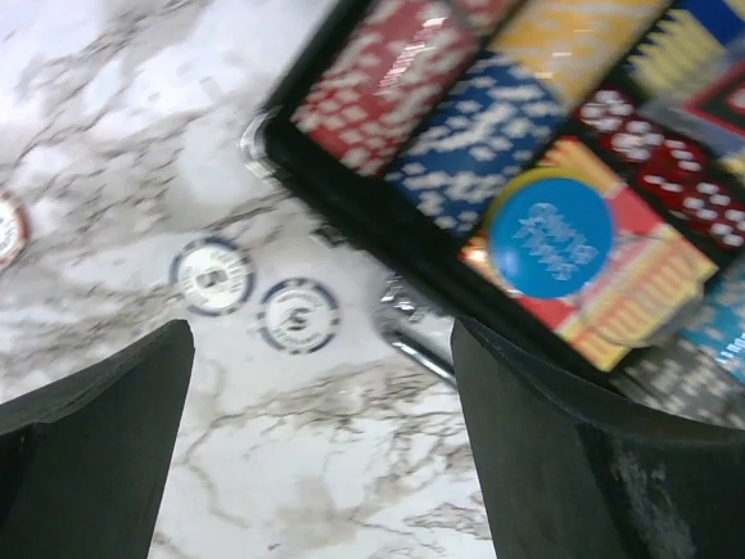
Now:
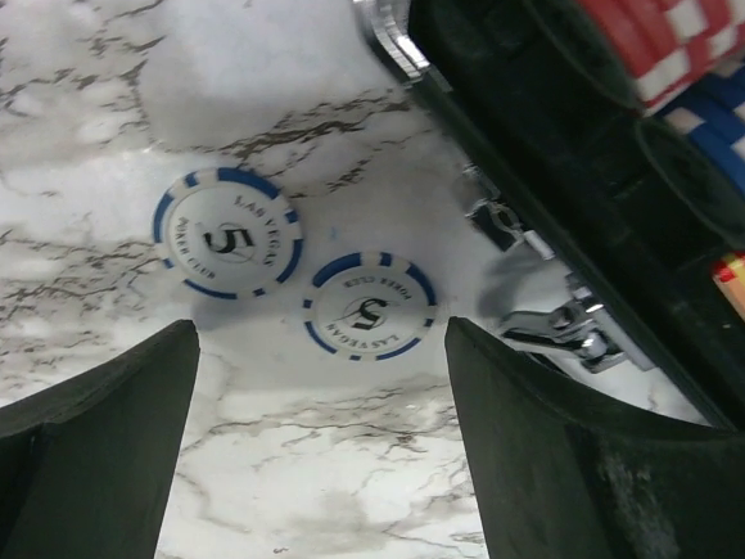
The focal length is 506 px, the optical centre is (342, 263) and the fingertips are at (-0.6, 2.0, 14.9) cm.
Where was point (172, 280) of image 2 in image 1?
[182, 308]
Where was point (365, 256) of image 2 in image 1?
[289, 281]
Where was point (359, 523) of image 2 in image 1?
[329, 510]
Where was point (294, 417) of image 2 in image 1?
[266, 407]
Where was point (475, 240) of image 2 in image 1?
[351, 265]
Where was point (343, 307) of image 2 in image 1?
[281, 316]
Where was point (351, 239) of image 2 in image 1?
[280, 272]
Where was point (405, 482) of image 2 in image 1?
[354, 464]
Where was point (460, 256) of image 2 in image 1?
[345, 276]
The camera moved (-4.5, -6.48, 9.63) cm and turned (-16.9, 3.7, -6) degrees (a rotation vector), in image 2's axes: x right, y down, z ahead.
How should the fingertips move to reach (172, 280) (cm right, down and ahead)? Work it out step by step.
Match in image 1: (182, 308)
Lens distortion: small
Corrected for the turn = (182, 308) rotated by (16.9, -3.7, 6) degrees = (145, 137)
Disparity in y = 137 - 280 = -143 px
Pixels from centre = 137 - 263 = -126 px
Depth = (focal length * move down - pixels from centre * move ahead) / disparity = (506 * (-6.48) - (-126) * 9.63) / (-143) = (-3278.88 - (-1213.38)) / (-143) = -2065.5 / (-143) = 14.4 cm
Right of the camera = (x - centre x) * depth / focal length = (172 - 342) * 14.4 / 506 = -4.8 cm
Down from the camera = (y - centre y) * depth / focal length = (280 - 263) * 14.4 / 506 = 0.5 cm
From the fingertips = (right, down, depth) - fingertips = (-4.8, 0.5, 14.4) - (-0.6, 2.0, 14.9) = (-4.2, -1.5, -0.5) cm
Would the fingertips close on that exact spot? maybe
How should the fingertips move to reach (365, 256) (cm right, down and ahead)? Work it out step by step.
Match in image 1: (289, 281)
Lens distortion: small
Corrected for the turn = (289, 281) rotated by (16.9, -3.7, 6) degrees = (259, 121)
Disparity in y = 121 - 256 = -135 px
Pixels from centre = 121 - 263 = -142 px
Depth = (focal length * move down - pixels from centre * move ahead) / disparity = (506 * (-6.48) - (-142) * 9.63) / (-135) = (-3278.88 - (-1367.46)) / (-135) = -1911.42 / (-135) = 14.2 cm
Right of the camera = (x - centre x) * depth / focal length = (365 - 342) * 14.2 / 506 = 0.6 cm
Down from the camera = (y - centre y) * depth / focal length = (256 - 263) * 14.2 / 506 = -0.2 cm
From the fingertips = (right, down, depth) - fingertips = (0.6, -0.2, 14.2) - (-0.6, 2.0, 14.9) = (1.2, -2.2, -0.7) cm
Would the fingertips close on that exact spot? no
